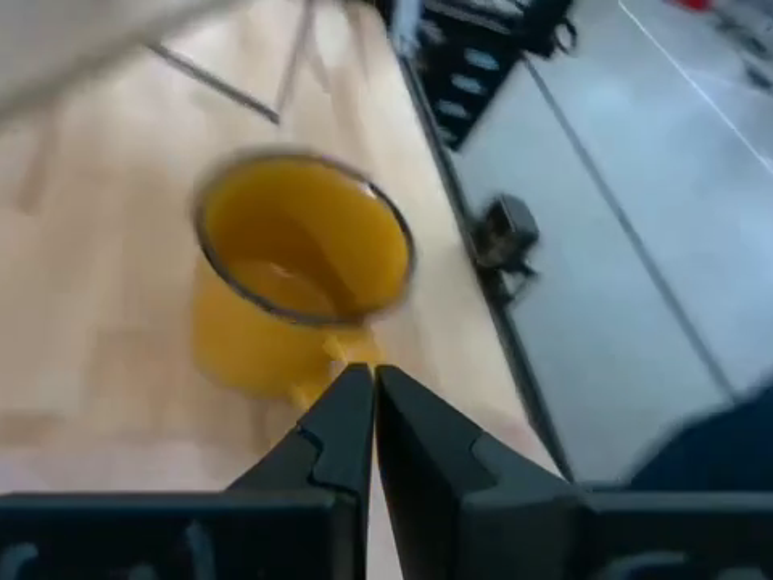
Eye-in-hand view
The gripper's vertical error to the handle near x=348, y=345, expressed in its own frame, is 6 cm down.
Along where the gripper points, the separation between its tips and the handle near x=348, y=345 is 14 cm.
